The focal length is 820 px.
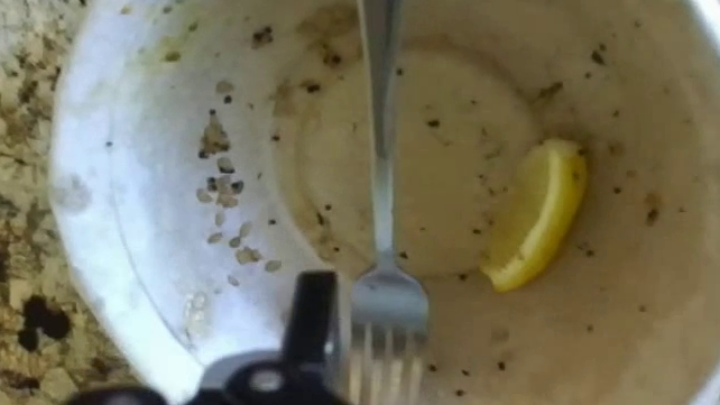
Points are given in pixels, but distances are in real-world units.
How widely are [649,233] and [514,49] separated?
0.07 m

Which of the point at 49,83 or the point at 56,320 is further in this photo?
the point at 56,320

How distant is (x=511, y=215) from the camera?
27.1 centimetres

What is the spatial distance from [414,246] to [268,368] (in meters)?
0.18

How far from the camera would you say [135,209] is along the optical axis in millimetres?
267

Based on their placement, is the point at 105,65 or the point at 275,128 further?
the point at 275,128

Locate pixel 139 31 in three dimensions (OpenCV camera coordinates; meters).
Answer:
(-0.061, -0.047, 0.235)

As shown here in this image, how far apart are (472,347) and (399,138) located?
8.0 cm

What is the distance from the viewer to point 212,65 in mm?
267

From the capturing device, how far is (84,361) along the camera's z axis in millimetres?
362

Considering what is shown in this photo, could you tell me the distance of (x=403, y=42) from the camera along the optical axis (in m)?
0.27

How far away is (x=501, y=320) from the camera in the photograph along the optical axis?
29.3 cm

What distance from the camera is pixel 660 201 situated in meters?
0.24

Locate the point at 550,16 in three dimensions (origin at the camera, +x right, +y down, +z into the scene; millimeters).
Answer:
(57, -56, 246)

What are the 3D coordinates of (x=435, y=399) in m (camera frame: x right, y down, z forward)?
(0.027, 0.071, 0.290)

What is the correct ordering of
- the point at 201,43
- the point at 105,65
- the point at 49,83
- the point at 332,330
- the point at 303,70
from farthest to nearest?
1. the point at 49,83
2. the point at 303,70
3. the point at 201,43
4. the point at 105,65
5. the point at 332,330

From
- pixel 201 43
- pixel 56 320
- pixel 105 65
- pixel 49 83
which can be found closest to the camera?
pixel 105 65

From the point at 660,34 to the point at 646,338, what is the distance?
0.10m

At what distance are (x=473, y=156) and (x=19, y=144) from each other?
0.620 ft

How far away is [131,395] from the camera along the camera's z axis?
111mm

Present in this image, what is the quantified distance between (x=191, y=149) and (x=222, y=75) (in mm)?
27

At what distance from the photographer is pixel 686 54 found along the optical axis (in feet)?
0.65

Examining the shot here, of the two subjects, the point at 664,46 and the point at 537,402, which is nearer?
the point at 664,46
